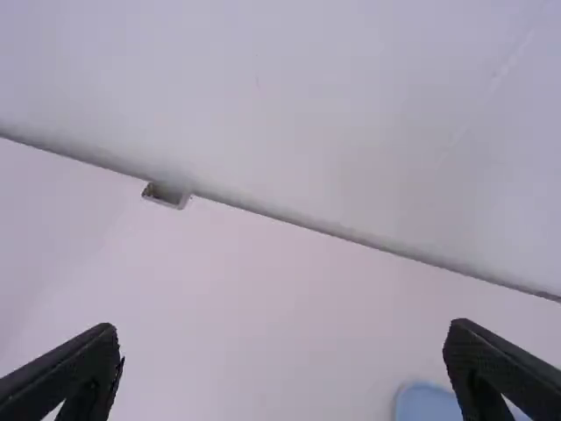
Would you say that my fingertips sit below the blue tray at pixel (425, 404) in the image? no
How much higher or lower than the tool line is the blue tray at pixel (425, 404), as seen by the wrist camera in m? down: 0.281 m
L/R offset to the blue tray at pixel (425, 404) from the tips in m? right: 0.158 m
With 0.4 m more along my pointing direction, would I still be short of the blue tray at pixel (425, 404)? no
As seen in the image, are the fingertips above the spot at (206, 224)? no
